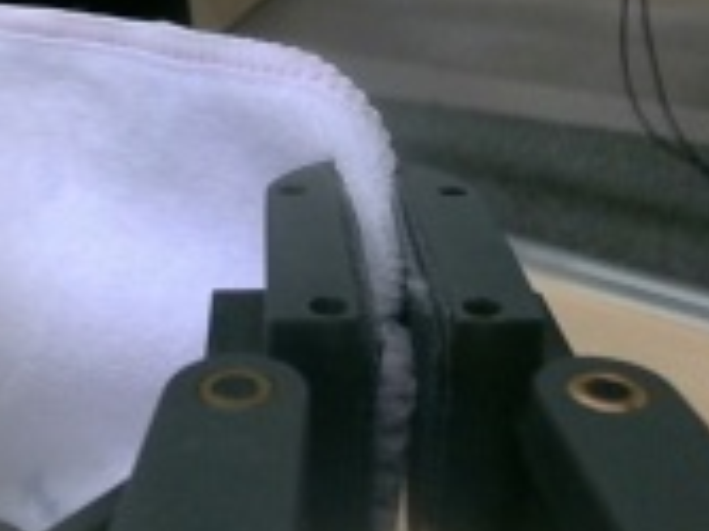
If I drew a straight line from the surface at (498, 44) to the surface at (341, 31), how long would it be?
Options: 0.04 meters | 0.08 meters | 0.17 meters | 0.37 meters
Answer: 0.37 meters
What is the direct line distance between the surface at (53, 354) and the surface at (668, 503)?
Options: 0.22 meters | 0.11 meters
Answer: 0.11 meters
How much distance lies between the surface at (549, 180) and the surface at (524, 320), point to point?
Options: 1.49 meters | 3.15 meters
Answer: 1.49 meters
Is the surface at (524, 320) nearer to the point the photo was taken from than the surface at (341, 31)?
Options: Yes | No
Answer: Yes
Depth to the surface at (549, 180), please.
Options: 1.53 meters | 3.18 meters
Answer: 1.53 meters
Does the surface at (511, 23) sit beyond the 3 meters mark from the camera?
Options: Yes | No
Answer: No
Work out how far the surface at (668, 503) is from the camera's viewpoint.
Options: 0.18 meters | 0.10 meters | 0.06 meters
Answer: 0.06 meters
